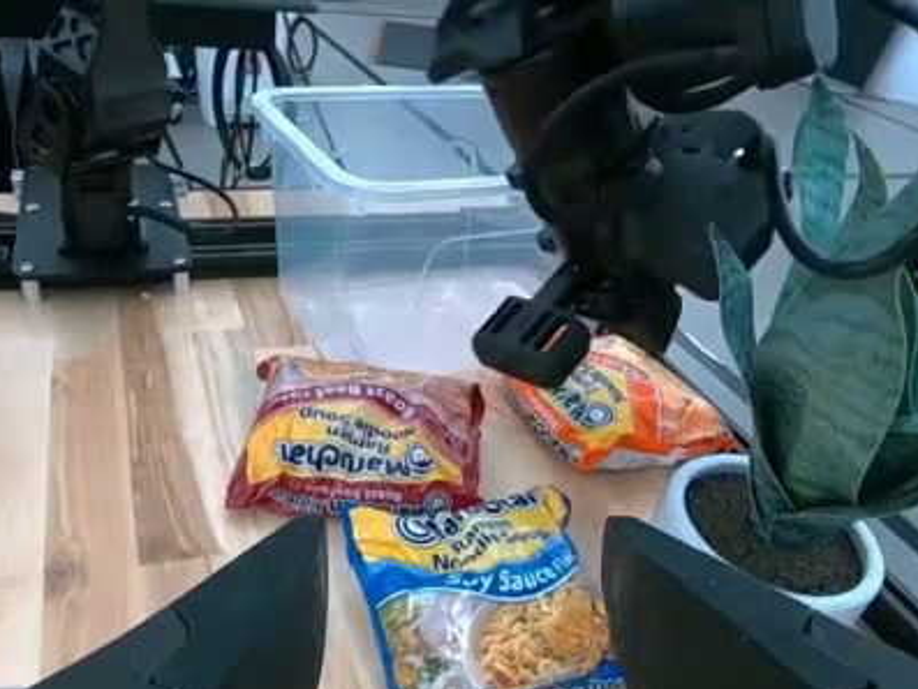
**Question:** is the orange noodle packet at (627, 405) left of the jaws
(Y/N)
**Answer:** N.

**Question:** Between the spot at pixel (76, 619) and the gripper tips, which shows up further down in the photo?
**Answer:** The spot at pixel (76, 619).

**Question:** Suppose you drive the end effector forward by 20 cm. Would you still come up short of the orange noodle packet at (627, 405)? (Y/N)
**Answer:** Y.

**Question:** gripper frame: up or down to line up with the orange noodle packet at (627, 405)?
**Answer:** Down.

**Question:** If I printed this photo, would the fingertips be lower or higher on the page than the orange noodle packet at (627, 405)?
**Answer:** Lower.

